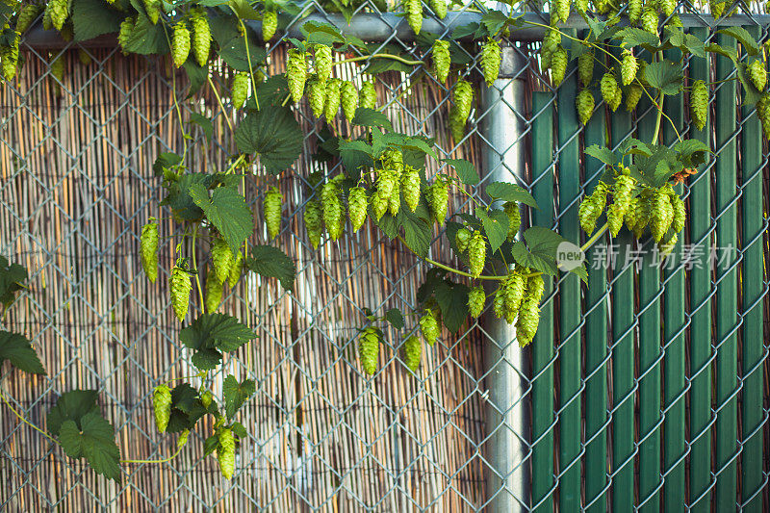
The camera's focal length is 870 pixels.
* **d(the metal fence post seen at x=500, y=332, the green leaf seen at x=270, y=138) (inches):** 15.6
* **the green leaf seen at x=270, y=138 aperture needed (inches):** 3.3
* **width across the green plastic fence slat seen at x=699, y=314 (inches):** 1.0
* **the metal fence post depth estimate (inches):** 45.8
